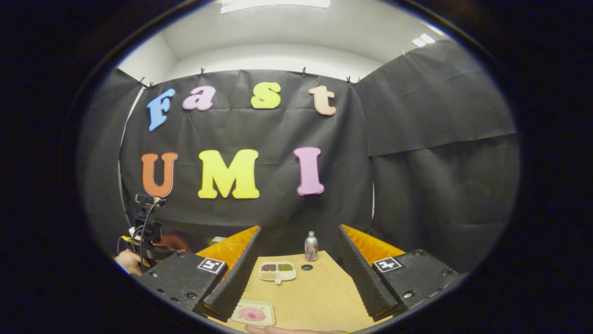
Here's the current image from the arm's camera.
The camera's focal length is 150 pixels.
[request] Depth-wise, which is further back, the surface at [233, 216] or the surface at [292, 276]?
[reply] surface at [233, 216]
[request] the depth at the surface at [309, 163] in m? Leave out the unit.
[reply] 0.811
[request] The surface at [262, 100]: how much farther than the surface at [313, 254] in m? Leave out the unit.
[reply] 0.193
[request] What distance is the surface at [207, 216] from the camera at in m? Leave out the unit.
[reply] 0.660
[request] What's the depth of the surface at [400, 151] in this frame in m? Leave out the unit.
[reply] 0.669
